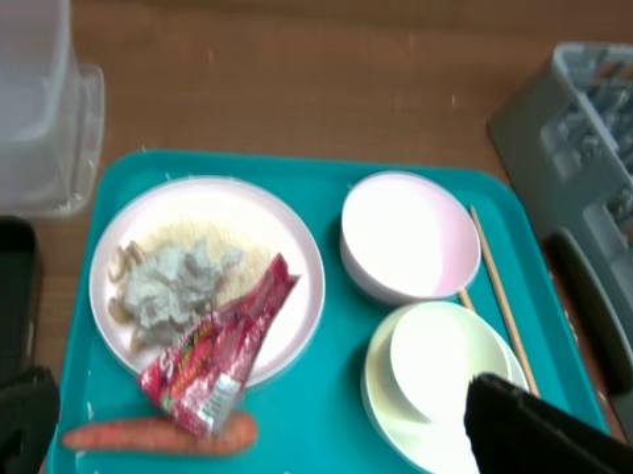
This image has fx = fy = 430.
If the image were cropped to keep only x < width / 2, would the red snack wrapper be cut out?
no
If you push the red snack wrapper sideways from its right side, as seen from the camera, does it move toward the gripper or away from the gripper?
away from the gripper
